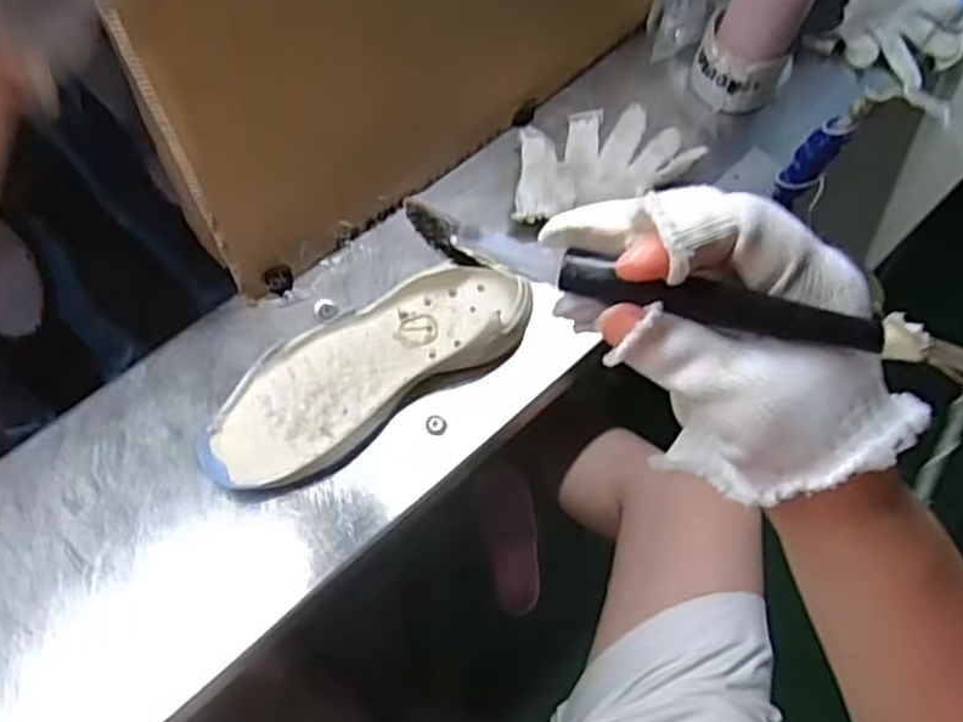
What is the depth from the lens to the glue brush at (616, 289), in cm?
24.4
